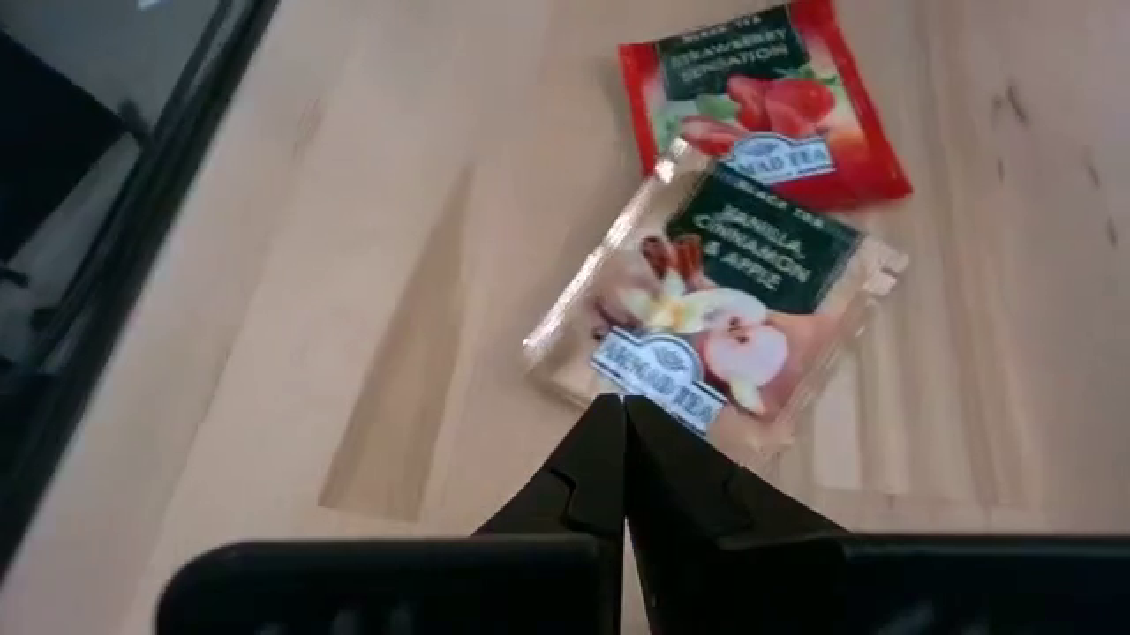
The actual length of the white logo at (x=779, y=159) is close to 2.7cm.
Looking through the camera, the white logo at (x=779, y=159) is about 15.6cm away.
